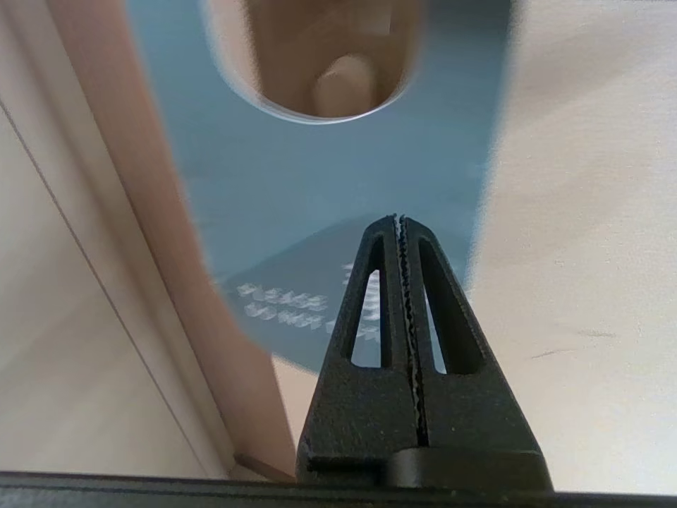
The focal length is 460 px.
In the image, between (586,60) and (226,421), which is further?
(226,421)

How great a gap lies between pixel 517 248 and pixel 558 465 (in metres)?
0.169

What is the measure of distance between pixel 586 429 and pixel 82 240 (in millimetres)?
563

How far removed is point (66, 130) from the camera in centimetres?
53.0

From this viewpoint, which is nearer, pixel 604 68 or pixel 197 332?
pixel 604 68

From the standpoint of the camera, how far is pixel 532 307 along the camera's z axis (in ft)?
0.712

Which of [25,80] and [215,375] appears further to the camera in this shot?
[215,375]

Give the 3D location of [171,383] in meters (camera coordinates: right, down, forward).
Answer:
(-0.271, 0.210, 0.746)

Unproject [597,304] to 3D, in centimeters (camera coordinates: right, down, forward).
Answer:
(11.8, 2.3, 20.2)

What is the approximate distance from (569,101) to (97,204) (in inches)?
22.45

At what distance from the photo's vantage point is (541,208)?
0.184 meters

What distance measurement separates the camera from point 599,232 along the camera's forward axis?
7.14 inches

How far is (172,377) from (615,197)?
0.721m

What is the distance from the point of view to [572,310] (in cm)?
20.9

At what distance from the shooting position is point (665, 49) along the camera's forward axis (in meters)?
0.137

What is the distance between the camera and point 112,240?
1.985 ft

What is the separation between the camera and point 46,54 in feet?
1.641

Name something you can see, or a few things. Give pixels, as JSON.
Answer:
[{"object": "sign", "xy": [324, 183]}, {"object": "door handle", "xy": [343, 85]}]
